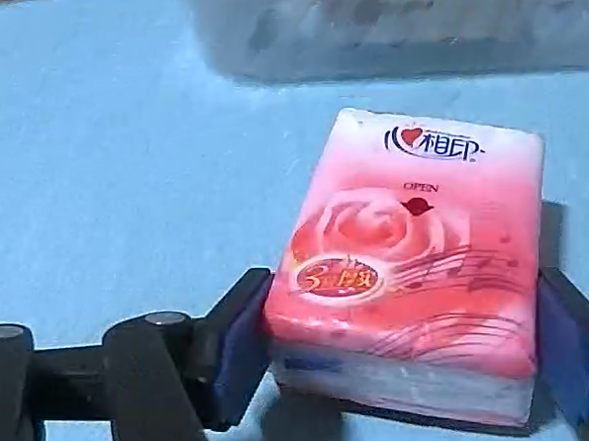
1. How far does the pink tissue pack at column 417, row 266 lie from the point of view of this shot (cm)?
It's about 13.9 cm away.
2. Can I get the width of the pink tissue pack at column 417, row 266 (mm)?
roughly 49 mm
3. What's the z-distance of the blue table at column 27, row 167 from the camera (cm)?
I'd estimate 22.4 cm.
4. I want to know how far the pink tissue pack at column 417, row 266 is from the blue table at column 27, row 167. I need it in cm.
Close to 15.4 cm.
